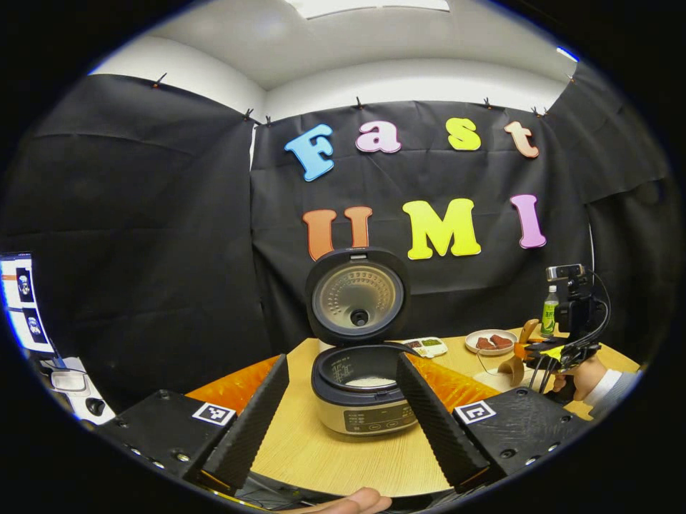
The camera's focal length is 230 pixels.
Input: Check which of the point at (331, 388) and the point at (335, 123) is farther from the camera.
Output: The point at (335, 123).
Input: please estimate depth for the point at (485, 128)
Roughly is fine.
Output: 881 mm.
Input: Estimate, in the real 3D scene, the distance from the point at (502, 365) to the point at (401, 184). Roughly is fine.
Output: 943 mm.
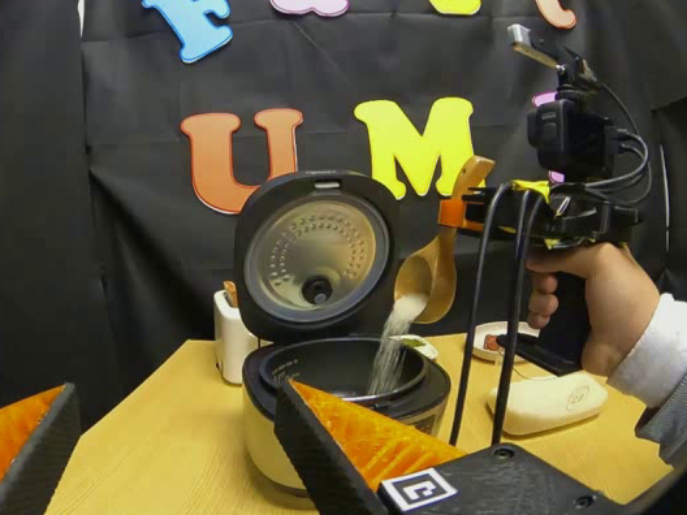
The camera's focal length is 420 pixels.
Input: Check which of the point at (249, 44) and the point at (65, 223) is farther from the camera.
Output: The point at (249, 44).
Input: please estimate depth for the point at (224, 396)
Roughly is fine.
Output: 671 mm.
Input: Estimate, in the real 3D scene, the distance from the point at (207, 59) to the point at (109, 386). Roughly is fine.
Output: 1128 mm.
